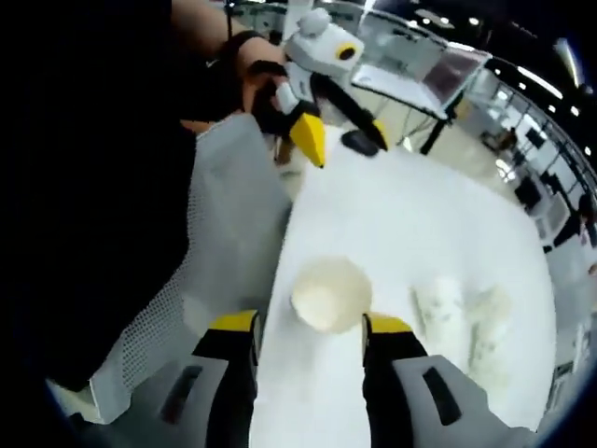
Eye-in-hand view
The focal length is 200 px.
Who's farther from the camera here, the white table at (438,216) or point (212,273)?

white table at (438,216)

How far from the camera would you say the nearby paper cup at (330,293) is? (in inches) Digits only.

6.8

Tell me how far into the scene point (466,161) sits, measured from the camera. (in inches) Digits only.

89.3

Need depth of point (285,250) from the camera. (in inches) Digits only.

11.1

